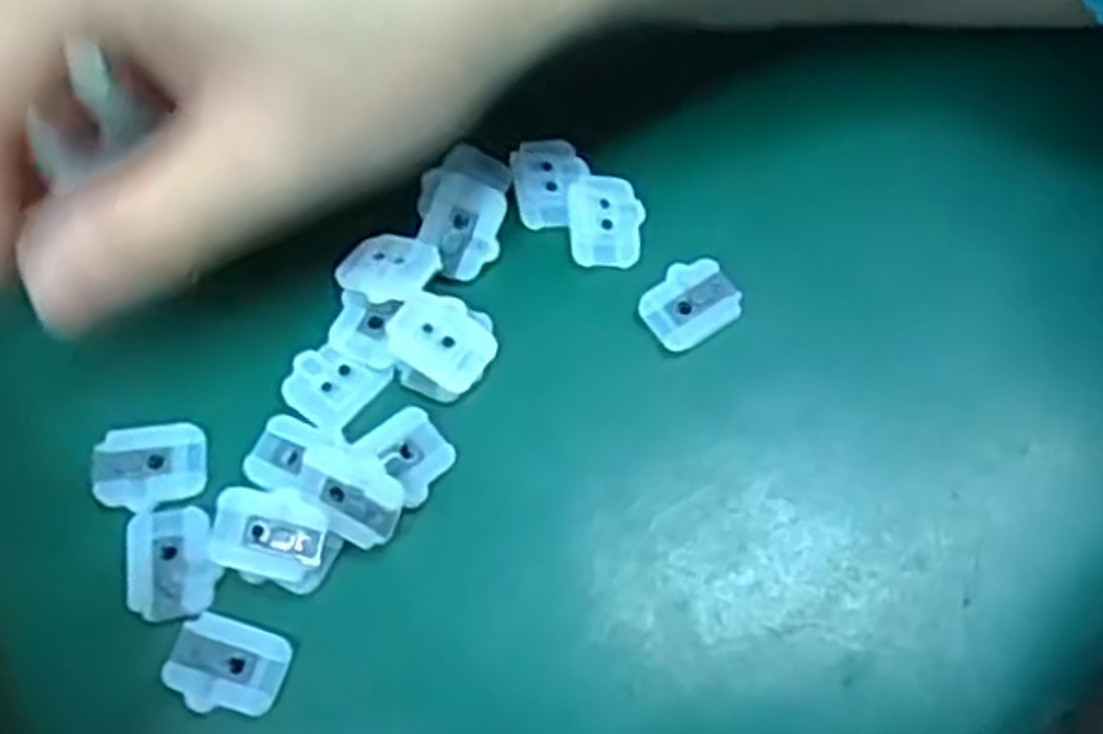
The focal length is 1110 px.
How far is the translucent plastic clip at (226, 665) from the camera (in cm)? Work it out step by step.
Edge pixels: (171, 649), (282, 689)
Physical size: about 2.3 cm
Apparent size = sqrt((282 - 171)^2 + (689 - 649)^2) = 118 px
Depth = focal length * physical size / apparent size = 1110 * 2.3 / 118 = 21.6 cm
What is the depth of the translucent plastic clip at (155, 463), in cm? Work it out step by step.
Edge pixels: (90, 468), (208, 468)
Physical size: about 2.4 cm
Apparent size = 208 - 90 = 118 px
Depth = focal length * physical size / apparent size = 1110 * 2.4 / 118 = 22.6 cm
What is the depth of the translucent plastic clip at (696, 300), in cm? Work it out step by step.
Edge pixels: (650, 333), (728, 276)
Physical size: about 2.2 cm
Apparent size = sqrt((728 - 650)^2 + (333 - 276)^2) = 97 px
Depth = focal length * physical size / apparent size = 1110 * 2.2 / 97 = 25.2 cm
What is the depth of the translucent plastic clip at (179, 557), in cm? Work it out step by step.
Edge pixels: (173, 506), (173, 622)
Physical size: about 2.3 cm
Apparent size = 622 - 506 = 116 px
Depth = focal length * physical size / apparent size = 1110 * 2.3 / 116 = 22.0 cm
